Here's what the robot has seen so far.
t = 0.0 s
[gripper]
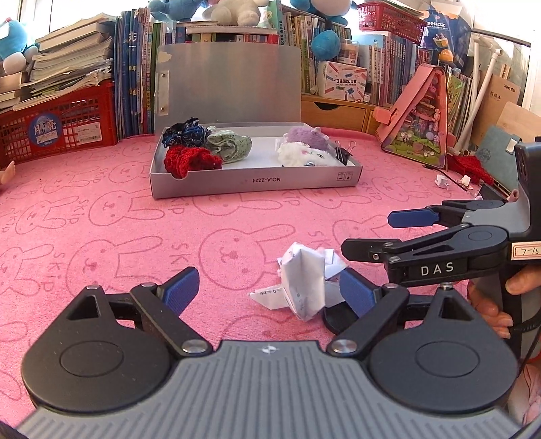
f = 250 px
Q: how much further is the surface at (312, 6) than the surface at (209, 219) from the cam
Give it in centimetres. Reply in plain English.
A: Approximately 20.6 centimeters.
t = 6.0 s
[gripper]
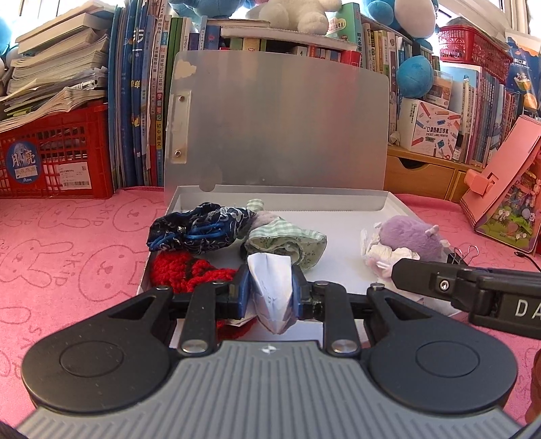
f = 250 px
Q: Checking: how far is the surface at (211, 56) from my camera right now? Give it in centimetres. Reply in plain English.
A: The depth is 28.7 centimeters.
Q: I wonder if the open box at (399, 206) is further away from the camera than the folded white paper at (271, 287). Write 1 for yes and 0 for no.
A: 1
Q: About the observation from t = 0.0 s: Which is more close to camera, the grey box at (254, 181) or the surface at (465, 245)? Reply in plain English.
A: The surface at (465, 245) is the nearer one.
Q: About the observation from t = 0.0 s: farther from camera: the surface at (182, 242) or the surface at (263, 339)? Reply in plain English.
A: The surface at (182, 242), it's more distant.
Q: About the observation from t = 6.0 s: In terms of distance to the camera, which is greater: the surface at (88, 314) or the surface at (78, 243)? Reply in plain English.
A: The surface at (78, 243), I'd say.
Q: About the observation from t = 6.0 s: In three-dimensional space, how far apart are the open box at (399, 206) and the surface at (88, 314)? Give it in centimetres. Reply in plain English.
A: Somewhere around 37.6 centimeters.
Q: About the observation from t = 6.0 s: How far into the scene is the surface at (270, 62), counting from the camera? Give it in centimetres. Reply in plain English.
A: Its depth is about 30.0 centimeters.
